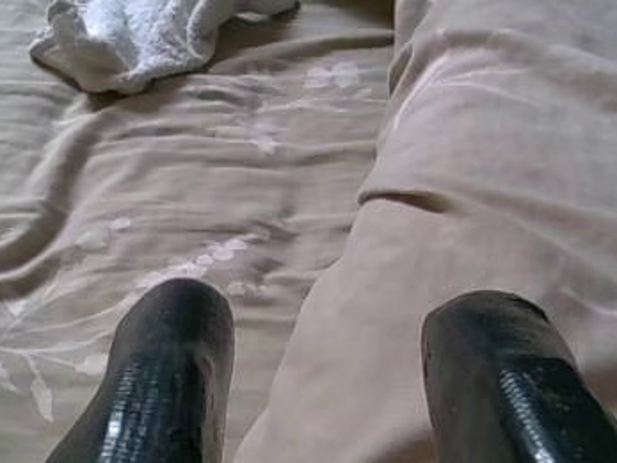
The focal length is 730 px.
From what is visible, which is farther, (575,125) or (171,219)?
(171,219)

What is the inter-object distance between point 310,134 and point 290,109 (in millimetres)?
33

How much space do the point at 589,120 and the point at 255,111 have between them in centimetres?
26.6

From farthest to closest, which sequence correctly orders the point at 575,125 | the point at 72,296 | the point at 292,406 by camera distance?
the point at 72,296, the point at 575,125, the point at 292,406

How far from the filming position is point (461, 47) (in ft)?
1.307

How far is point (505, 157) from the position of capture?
303mm

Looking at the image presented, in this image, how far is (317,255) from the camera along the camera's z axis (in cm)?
42.3

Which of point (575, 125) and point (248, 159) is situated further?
point (248, 159)

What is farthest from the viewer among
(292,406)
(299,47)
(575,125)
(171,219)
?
(299,47)

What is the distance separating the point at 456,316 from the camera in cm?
9.7

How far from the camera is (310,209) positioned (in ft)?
1.497

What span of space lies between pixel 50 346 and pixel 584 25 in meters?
0.324

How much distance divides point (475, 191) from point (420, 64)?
0.165m

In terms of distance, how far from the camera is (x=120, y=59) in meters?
0.528

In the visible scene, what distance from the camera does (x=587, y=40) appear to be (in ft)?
1.246

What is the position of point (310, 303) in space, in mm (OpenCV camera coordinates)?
(1, 29, 292)

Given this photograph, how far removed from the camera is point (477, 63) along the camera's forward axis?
377 millimetres

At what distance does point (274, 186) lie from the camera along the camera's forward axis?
0.471 meters

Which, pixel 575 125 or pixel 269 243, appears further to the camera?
pixel 269 243

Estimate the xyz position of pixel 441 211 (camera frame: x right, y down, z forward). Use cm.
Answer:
(5.1, -0.7, 27.9)

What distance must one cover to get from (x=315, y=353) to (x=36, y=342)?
176 millimetres

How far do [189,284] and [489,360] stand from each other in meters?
0.039

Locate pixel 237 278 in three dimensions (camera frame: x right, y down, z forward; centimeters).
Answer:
(-3.9, 2.7, 40.3)
